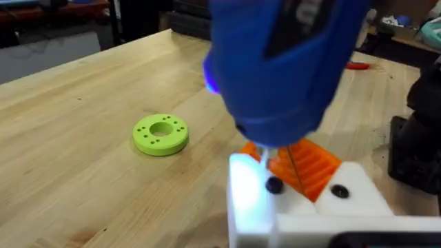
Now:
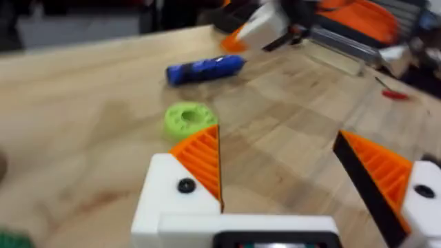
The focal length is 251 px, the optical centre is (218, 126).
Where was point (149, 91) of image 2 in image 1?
[112, 112]
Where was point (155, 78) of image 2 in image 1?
[117, 96]
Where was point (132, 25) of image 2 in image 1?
[92, 41]
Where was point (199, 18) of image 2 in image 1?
[161, 24]
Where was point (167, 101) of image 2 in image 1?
[132, 118]
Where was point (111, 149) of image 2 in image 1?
[81, 181]
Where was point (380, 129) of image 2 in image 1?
[349, 102]
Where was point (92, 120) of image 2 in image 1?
[56, 155]
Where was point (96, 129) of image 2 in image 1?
[61, 164]
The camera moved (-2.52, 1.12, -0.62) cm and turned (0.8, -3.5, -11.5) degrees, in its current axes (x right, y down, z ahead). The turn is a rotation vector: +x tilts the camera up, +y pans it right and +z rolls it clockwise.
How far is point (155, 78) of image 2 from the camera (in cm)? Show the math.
Same point in image 1: (117, 96)
Lens distortion: small
Without the rotation = (117, 96) rotated by (-0.8, 3.5, 11.5) degrees = (142, 83)
Disparity in x = 142 − 155 = -13 px
Pixels from centre = 142 − 218 = -76 px
Depth = (focal length × move right − pixels from centre × move ahead) / disparity = (251 × (-2.52) − (-76) × (-0.62)) / (-13) = (-632.52 − 47.12) / (-13) = -679.64 / (-13) = 52.3 cm
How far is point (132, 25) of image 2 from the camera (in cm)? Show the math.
Same point in image 1: (92, 41)
Lens distortion: small
Without the rotation = (92, 41) rotated by (-0.8, 3.5, 11.5) degrees = (129, 26)
Disparity in x = 129 − 132 = -3 px, too small to triangulate
Estimated depth ≈ 153.2 cm
